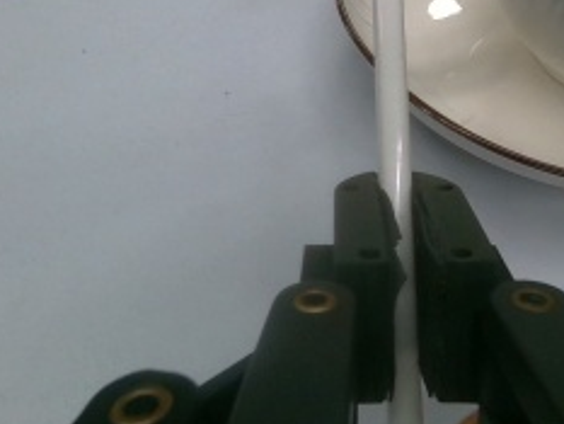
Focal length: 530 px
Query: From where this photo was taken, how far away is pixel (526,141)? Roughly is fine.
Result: 7 inches, roughly.
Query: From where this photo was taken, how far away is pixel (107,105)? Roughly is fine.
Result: 8 inches, roughly.
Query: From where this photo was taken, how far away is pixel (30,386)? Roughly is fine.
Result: 6 inches, roughly.
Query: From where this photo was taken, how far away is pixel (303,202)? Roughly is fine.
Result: 7 inches, roughly.
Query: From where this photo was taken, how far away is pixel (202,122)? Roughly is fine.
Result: 7 inches, roughly.
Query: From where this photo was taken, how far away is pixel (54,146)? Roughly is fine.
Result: 7 inches, roughly.
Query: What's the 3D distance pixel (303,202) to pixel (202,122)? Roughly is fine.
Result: About 2 inches.
